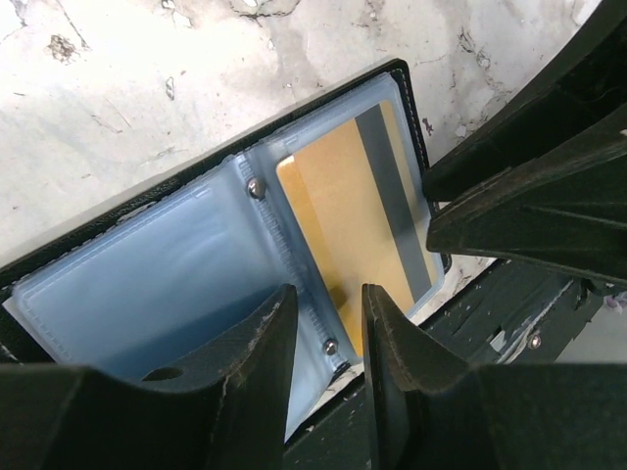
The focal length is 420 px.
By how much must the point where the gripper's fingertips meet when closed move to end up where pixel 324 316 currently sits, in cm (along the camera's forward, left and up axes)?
(1.0, 0.2, -1.0)

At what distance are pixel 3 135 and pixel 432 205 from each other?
0.477ft

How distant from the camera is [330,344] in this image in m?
0.163

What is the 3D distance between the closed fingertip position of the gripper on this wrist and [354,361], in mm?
38

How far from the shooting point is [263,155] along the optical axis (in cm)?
13.2

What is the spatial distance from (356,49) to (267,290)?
0.306 feet

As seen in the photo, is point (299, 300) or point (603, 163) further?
point (299, 300)

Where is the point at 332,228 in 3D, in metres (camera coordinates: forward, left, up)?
(0.148, -0.007, 0.002)

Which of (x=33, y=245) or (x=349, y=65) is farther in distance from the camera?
(x=349, y=65)

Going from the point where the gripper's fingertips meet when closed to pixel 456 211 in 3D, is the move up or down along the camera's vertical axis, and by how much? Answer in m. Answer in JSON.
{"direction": "up", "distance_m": 0.029}

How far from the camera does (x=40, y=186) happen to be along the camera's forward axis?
108mm

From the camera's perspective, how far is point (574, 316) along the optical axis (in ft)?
1.091

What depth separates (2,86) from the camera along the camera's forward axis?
0.329 feet

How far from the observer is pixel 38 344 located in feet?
0.355

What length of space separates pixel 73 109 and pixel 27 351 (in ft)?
0.196

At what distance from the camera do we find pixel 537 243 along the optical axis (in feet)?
0.466

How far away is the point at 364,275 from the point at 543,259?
0.064m

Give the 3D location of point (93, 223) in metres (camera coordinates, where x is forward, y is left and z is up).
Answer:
(0.115, 0.057, 0.003)

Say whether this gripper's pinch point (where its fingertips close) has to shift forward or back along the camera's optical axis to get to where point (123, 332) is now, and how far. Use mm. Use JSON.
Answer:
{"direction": "back", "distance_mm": 32}

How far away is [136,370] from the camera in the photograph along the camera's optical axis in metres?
0.120

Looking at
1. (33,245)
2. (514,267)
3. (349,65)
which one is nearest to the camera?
(33,245)

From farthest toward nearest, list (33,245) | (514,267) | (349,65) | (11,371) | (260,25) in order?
1. (514,267)
2. (349,65)
3. (260,25)
4. (33,245)
5. (11,371)

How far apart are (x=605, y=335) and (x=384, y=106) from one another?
0.389 meters

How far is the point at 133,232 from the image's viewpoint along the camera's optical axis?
0.381 feet

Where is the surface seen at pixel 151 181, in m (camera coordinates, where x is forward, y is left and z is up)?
(0.122, 0.045, 0.015)

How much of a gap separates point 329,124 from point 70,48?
7.3 cm
